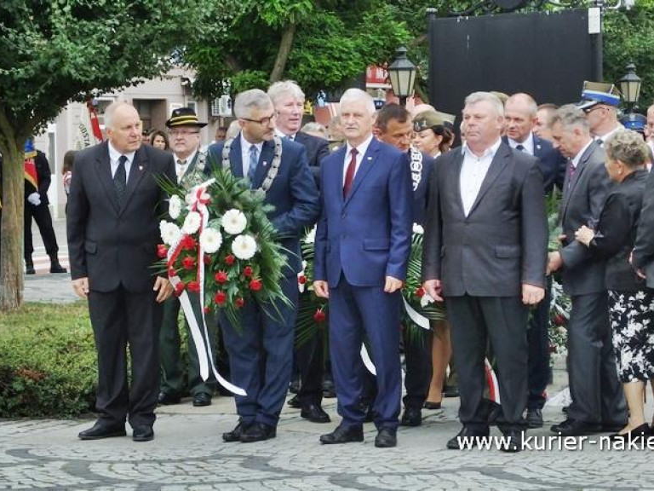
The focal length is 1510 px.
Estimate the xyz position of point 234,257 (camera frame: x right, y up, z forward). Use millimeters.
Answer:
(-545, -73, 8882)

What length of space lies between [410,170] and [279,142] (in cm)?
84

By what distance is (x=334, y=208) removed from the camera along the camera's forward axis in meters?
9.14

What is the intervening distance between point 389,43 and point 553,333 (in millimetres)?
23094

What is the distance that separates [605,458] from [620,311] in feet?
3.27

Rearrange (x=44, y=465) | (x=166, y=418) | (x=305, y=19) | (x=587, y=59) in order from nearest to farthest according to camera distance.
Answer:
(x=44, y=465)
(x=166, y=418)
(x=587, y=59)
(x=305, y=19)

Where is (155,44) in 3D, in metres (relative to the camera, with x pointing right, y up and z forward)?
(-1.72, 2.01, 15.07)

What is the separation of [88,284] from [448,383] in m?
3.18

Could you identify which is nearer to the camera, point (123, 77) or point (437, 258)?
point (437, 258)

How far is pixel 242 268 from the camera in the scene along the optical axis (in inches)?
351

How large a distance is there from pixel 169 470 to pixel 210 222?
1.55 meters

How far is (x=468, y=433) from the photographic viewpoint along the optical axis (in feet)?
29.2

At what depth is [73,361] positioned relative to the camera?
10.6m

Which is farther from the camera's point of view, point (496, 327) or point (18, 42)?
point (18, 42)

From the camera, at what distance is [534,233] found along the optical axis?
28.5 feet

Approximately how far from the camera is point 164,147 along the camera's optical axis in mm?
13599

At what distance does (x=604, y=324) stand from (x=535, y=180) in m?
1.15

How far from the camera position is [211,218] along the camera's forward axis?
894 cm

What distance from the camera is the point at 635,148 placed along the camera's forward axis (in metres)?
8.96

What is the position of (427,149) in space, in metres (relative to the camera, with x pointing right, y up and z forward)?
(0.72, 0.69, 10.82)

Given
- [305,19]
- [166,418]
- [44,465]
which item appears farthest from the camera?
[305,19]

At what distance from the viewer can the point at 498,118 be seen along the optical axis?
8.92 metres
